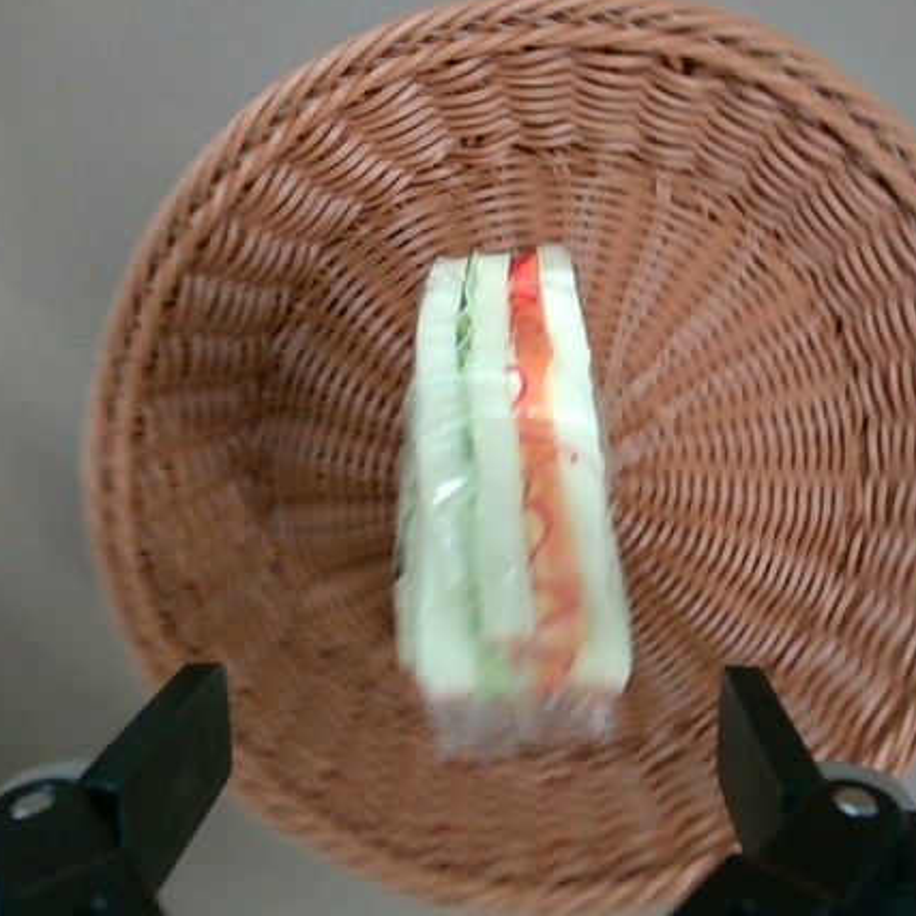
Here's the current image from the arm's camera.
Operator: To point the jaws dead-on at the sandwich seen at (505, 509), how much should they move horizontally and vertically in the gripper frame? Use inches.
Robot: right: 0.1in; up: 0.9in
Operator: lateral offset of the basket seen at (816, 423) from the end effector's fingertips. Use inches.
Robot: right: 4.4in
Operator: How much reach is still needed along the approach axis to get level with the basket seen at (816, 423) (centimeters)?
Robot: 14.1cm
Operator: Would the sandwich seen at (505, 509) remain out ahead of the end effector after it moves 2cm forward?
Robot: yes
